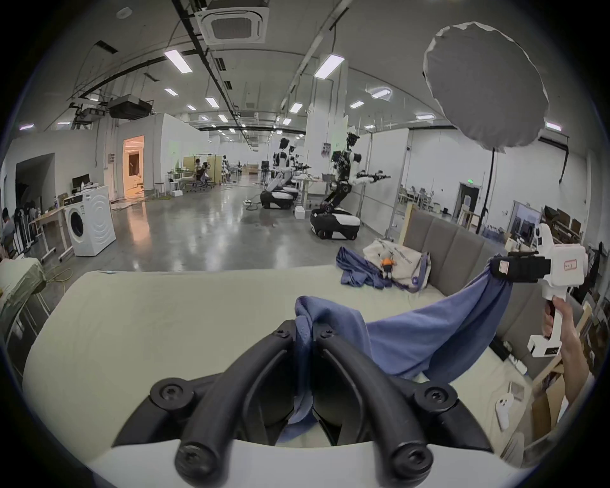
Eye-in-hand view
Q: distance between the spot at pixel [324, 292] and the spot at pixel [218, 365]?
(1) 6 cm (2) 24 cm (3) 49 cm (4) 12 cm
3

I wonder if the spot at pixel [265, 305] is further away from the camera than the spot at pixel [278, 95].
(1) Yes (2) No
2

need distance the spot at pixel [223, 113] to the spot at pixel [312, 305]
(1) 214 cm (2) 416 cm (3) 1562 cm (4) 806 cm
4

